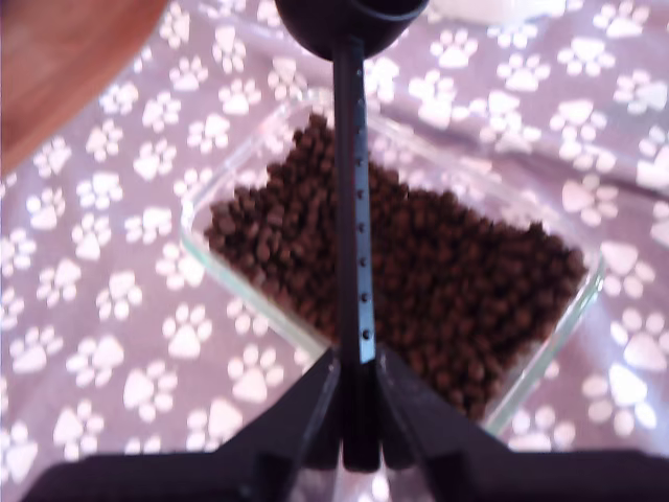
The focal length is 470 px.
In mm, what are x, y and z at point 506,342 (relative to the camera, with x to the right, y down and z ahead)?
(71, 37, 204)

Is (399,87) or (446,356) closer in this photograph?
(446,356)

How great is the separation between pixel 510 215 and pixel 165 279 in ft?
0.69

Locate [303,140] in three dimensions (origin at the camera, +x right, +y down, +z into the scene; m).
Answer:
(-0.021, -0.066, 0.268)

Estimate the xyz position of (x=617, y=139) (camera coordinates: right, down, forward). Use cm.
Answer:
(16.8, -7.1, 29.0)

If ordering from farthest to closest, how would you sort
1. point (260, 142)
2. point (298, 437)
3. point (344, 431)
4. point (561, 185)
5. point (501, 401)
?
point (561, 185) > point (260, 142) > point (501, 401) > point (344, 431) > point (298, 437)

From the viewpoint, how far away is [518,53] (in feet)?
1.07

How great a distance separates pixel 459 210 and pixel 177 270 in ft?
0.59

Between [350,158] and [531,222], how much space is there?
130 millimetres

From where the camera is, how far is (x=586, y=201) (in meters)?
0.28

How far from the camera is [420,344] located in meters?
0.22

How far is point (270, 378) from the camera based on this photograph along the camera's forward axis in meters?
0.27

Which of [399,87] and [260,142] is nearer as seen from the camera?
[260,142]

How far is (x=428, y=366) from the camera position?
0.677 feet

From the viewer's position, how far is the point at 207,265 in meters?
0.24

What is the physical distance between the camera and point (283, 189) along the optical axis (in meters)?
0.27

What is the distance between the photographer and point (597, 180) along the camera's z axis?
10.86 inches

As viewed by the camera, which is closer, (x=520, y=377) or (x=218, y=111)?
(x=520, y=377)

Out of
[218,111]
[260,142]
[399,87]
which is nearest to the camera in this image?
[260,142]

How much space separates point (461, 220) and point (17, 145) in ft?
1.15

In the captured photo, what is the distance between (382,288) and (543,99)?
0.17 meters

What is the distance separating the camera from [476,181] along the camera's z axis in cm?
28.8

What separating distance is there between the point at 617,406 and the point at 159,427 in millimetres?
238
